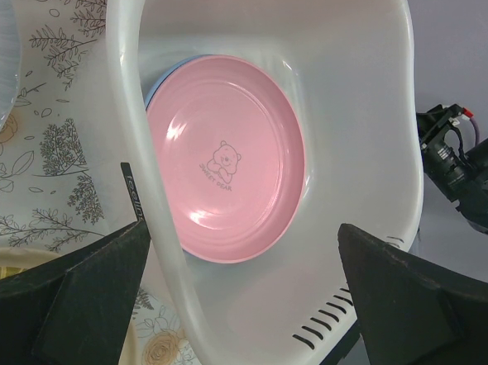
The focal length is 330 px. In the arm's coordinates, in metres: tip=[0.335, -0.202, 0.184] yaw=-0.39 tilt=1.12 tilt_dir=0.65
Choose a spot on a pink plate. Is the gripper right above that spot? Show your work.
Pink plate: at (225, 129)
Spot straight below the gripper: (98, 213)
Error right in the picture ≈ 0.116 m
Error up in the picture ≈ 0.082 m
Picture right, in the arm's axes = (cos(yaw), sin(yaw)) = (cos(-0.39), sin(-0.39)) = (0.925, -0.380)
Picture up, in the arm's axes = (-sin(yaw), cos(yaw)) = (0.380, 0.925)
Move = error right * picture right + error up * picture up = 0.116 * (0.925, -0.380) + 0.082 * (0.380, 0.925) = (0.138, 0.032) m
Target = tip + move = (0.335, -0.202) + (0.138, 0.032) = (0.473, -0.170) m
Distance to move = sqrt(0.138^2 + 0.032^2) = 0.142 m
Lined up (within 0.02 m)? 0.142 >= 0.02, so no
